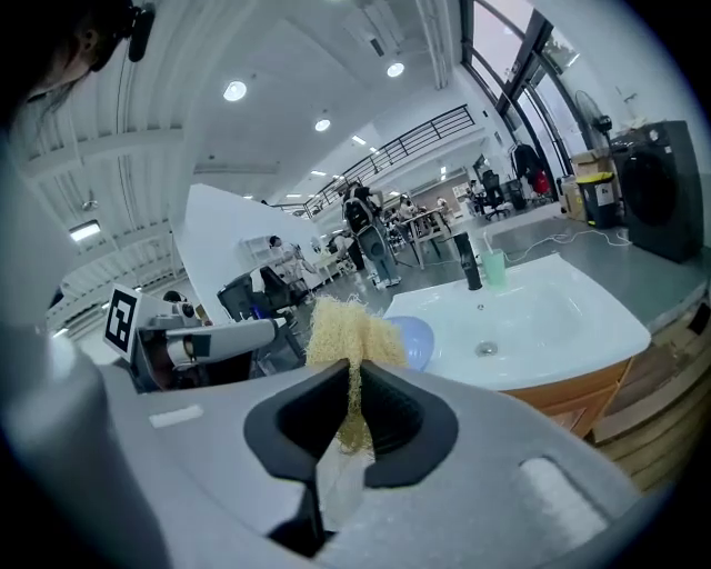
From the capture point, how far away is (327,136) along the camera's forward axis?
460.7 centimetres

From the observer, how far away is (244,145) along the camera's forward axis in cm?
374.4

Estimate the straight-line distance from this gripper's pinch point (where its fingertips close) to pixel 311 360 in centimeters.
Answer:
2.4

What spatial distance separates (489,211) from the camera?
3.485 m

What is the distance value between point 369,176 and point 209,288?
5.637m

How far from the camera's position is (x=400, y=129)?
428.4 cm

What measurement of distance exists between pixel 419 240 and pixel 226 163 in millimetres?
6154

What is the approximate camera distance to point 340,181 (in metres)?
5.831

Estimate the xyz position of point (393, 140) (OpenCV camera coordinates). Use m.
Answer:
(1.286, -4.408, 4.426)

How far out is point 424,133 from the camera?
4.052 m

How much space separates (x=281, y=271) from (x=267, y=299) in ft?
4.341

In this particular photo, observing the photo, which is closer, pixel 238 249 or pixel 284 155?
pixel 238 249

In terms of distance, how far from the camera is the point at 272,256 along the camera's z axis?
141.82 inches

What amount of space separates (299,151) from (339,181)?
5.922 ft

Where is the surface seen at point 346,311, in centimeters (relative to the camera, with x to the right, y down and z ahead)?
(-0.6, 2.5, 12.2)

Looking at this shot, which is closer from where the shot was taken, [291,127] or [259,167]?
[291,127]

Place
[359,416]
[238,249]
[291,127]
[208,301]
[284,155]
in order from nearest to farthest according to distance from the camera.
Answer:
[359,416] → [208,301] → [238,249] → [291,127] → [284,155]

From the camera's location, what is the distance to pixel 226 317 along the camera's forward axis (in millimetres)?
2216

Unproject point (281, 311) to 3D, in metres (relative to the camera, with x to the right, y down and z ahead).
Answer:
(-1.089, 0.507, 2.404)

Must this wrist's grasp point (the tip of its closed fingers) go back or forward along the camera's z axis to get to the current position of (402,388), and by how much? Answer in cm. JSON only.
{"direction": "back", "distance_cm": 3.8}

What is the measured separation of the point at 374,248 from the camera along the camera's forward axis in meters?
2.029

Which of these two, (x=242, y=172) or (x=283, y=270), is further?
(x=242, y=172)

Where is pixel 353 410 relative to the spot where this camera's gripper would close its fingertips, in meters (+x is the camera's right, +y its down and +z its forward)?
(0.007, 0.038, -0.008)

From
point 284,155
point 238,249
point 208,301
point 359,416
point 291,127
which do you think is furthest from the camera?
point 284,155

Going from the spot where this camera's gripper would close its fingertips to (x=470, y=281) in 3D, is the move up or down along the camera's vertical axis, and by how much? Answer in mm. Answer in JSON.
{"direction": "up", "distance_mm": 43}

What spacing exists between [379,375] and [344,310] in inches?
2.08

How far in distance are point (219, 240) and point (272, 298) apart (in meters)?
1.698
